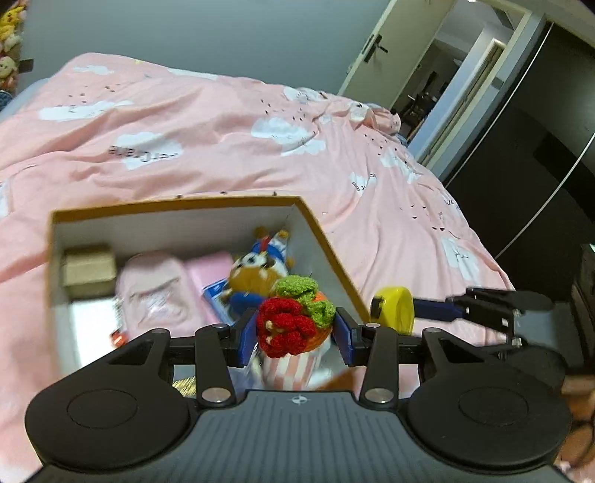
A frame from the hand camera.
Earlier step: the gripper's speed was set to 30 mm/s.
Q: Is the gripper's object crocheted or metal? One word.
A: Crocheted
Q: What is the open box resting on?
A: It is on a bed with a pink, cloud-patterned cover.
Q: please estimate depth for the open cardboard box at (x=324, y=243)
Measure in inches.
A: I'd estimate 12.6 in.
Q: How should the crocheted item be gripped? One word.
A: Gently
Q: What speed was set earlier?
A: 30 mm/s
